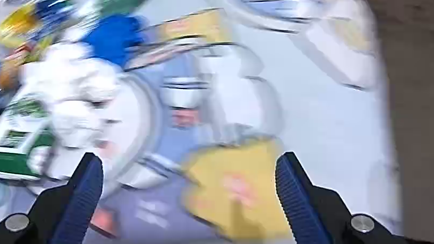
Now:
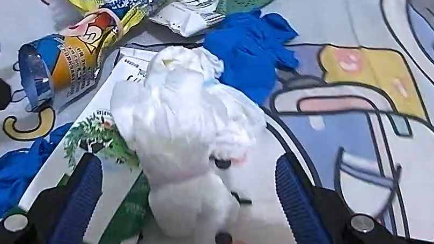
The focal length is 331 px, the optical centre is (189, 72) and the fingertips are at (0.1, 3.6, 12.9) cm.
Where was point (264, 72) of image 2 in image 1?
[117, 47]
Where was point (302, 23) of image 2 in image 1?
[154, 15]
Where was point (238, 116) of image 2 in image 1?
[95, 71]
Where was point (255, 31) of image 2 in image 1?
[114, 26]
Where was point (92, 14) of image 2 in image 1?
[20, 47]
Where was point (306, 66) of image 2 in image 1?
[152, 38]
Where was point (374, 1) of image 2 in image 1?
out of view
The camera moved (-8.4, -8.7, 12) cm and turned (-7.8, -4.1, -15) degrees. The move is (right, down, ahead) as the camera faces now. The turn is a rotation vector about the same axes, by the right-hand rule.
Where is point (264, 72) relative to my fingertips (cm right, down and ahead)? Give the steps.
Same point in image 1: (117, 47)
Lens distortion: small
With the camera's turn undone = (117, 47) rotated by (7.8, 4.1, 15) degrees = (155, -13)
Shift in x = 155 − 264 = -109 px
Pixels from centre = 155 − 189 = -34 px
Depth = (focal length × move right − pixels from centre × move ahead) ÷ shift = (331 × (-8.4) − (-34) × 12) ÷ (-109) = (-2780.4 − (-408)) ÷ (-109) = -2372.4 ÷ (-109) = 21.8 cm
Right of the camera = (x − centre x) × depth ÷ focal length = (264 − 189) × 21.8 ÷ 331 = 4.9 cm
Down from the camera = (y − centre y) × depth ÷ focal length = (72 − 72) × 21.8 ÷ 331 = 0.0 cm
From the fingertips = (right, down, depth) − fingertips = (4.9, 0.0, 21.8) − (0.1, 3.6, 12.9) = (4.8, -3.6, 8.9) cm
Between the fingers? no
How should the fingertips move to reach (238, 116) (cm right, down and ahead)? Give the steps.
Same point in image 1: (95, 71)
Lens distortion: small
With the camera's turn undone = (95, 71) rotated by (7.8, 4.1, 15) degrees = (128, 5)
Shift in y = 5 − 116 = -111 px
Pixels from centre = 5 − 72 = -67 px
Depth = (focal length × move down − pixels from centre × move ahead) ÷ shift = (331 × (-8.7) − (-67) × 12) ÷ (-111) = (-2879.7 − (-804)) ÷ (-111) = -2075.7 ÷ (-111) = 18.7 cm
Right of the camera = (x − centre x) × depth ÷ focal length = (238 − 189) × 18.7 ÷ 331 = 2.8 cm
Down from the camera = (y − centre y) × depth ÷ focal length = (116 − 72) × 18.7 ÷ 331 = 2.5 cm
From the fingertips = (right, down, depth) − fingertips = (2.8, 2.5, 18.7) − (0.1, 3.6, 12.9) = (2.7, -1.1, 5.8) cm
Between the fingers? no
